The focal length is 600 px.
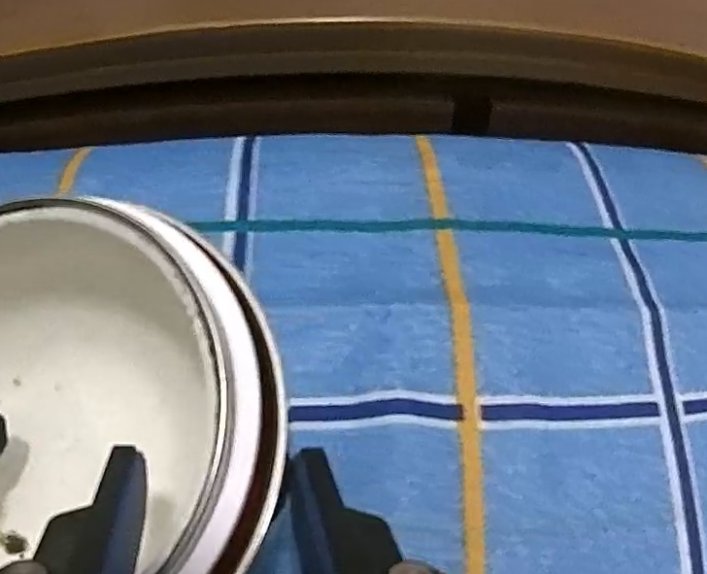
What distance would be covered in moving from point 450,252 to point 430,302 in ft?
0.08

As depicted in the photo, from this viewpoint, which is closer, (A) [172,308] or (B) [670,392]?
(A) [172,308]

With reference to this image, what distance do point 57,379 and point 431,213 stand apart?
15.6 centimetres

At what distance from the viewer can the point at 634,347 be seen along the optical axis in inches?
8.09

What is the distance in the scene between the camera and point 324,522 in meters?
0.09

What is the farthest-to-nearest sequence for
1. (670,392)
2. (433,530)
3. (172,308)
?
(670,392) > (433,530) > (172,308)

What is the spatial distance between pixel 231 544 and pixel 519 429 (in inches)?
4.62

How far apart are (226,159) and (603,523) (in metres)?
0.21

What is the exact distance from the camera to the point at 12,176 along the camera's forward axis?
0.806 feet

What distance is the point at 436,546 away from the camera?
162 millimetres

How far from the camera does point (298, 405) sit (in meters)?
0.19

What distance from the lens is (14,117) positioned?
0.879ft

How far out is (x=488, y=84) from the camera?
281 mm

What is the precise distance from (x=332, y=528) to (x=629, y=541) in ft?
0.41

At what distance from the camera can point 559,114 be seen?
0.29 meters

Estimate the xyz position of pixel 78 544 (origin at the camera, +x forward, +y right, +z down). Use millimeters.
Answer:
(76, -40, 39)

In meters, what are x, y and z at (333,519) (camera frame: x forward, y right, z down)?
(0.094, -0.002, 0.038)

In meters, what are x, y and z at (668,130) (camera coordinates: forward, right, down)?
(0.292, 0.181, -0.086)

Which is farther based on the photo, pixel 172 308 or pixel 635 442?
pixel 635 442

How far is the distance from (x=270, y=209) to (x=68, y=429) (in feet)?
0.42

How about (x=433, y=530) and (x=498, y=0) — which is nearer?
(x=433, y=530)

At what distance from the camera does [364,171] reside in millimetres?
251

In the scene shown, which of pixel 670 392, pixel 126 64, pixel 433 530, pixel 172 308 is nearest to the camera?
pixel 172 308
